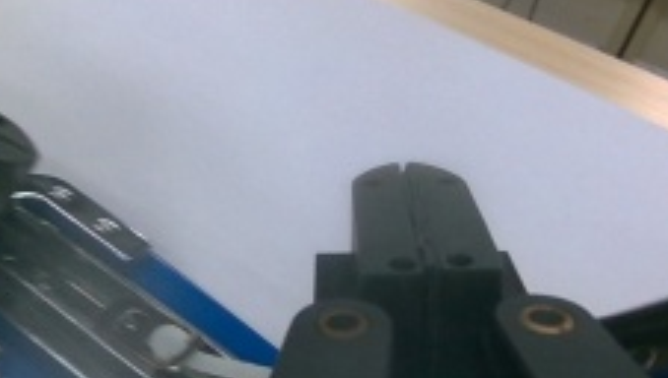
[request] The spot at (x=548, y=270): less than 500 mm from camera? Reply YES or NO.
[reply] YES.
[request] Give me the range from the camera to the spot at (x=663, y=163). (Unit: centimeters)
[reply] 27.0
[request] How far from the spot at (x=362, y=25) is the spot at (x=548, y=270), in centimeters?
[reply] 16.0
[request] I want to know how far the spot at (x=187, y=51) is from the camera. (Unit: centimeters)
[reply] 27.0
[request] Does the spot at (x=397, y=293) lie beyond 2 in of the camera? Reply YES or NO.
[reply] YES.
